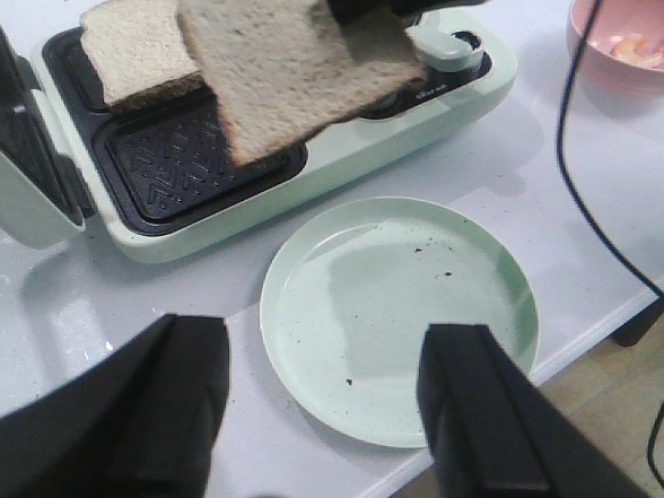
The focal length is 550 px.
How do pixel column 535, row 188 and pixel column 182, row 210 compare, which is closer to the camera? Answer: pixel column 182, row 210
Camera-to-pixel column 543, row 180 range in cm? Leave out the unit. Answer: 46.3
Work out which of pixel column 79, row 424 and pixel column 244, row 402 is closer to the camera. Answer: pixel column 79, row 424
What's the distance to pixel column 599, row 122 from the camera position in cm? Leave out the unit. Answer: 50.1
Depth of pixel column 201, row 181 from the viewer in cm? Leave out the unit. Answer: 39.1
